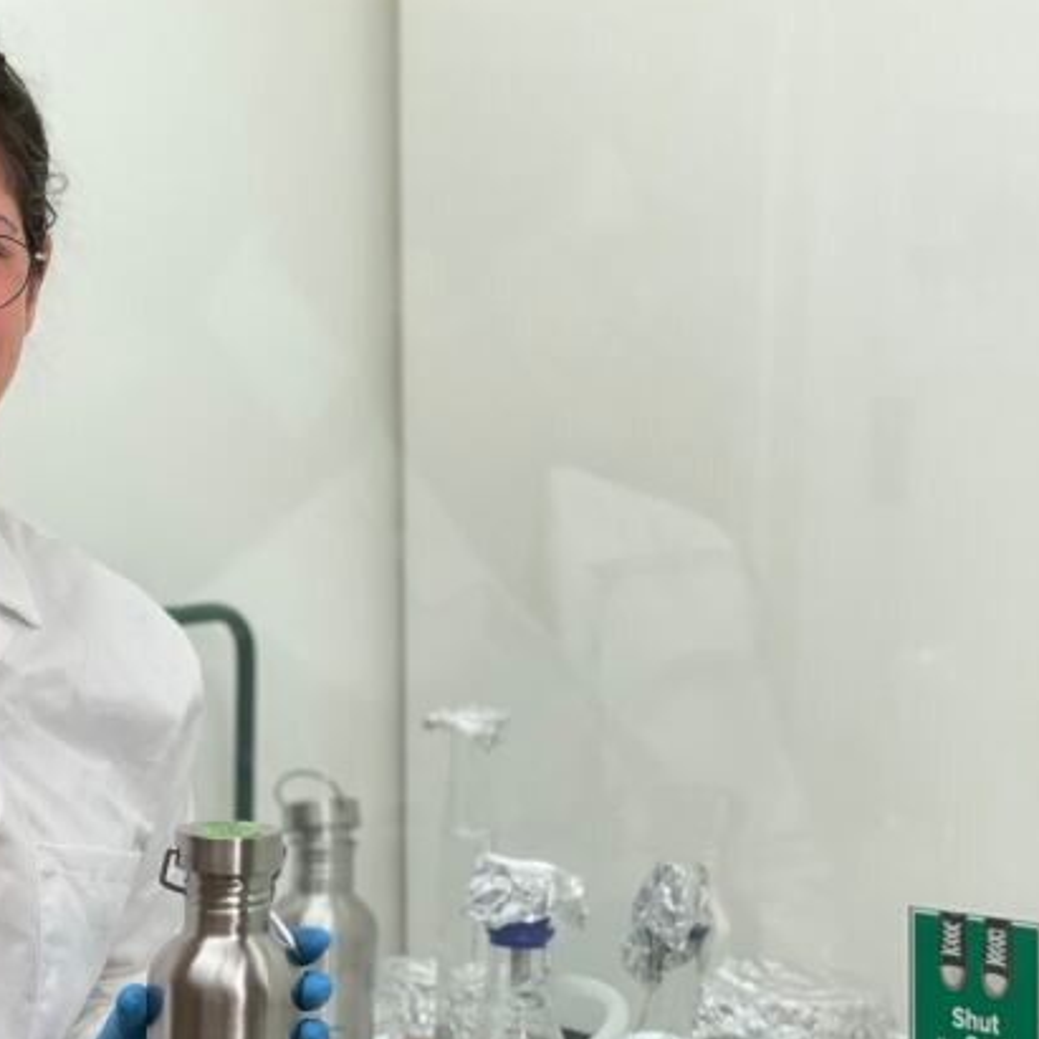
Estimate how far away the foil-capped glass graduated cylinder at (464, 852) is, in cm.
212.3
